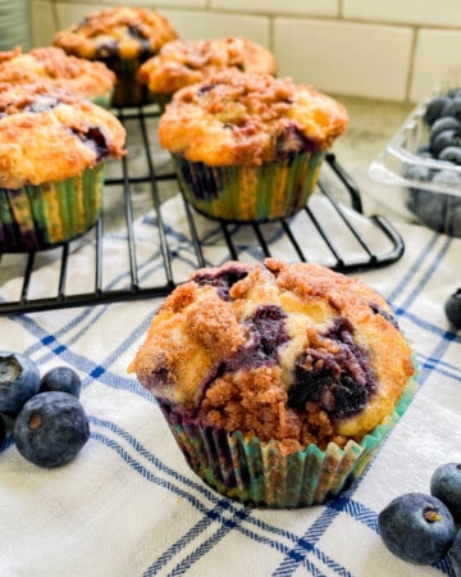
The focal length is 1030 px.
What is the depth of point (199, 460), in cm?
26.6
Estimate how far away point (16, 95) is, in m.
0.36
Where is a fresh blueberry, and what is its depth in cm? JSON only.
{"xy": [51, 428], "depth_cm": 26.6}
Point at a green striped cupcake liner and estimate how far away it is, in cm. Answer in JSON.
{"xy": [275, 467], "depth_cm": 25.1}
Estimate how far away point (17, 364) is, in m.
0.28
